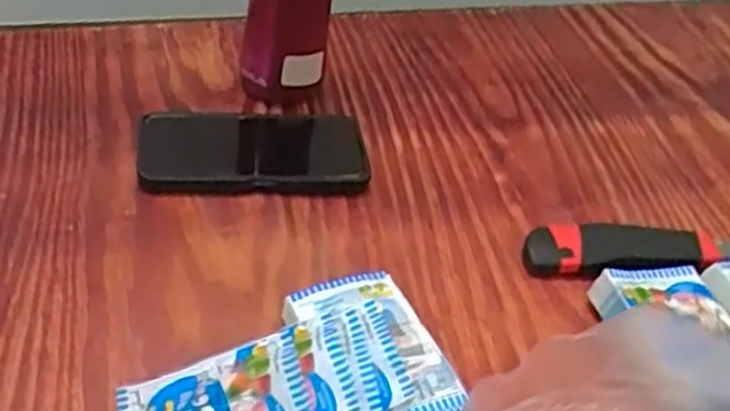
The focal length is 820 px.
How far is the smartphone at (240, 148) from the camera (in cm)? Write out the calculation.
Edges: (137, 151), (368, 156)
Physical size parallel to the image plane: about 17.1 cm
Size in pixels = sqrt((368 - 137)^2 + (156 - 151)^2) = 231 px
Distance = focal length * physical size / size in pixels = 820 * 17.1 / 231 = 60.7 cm
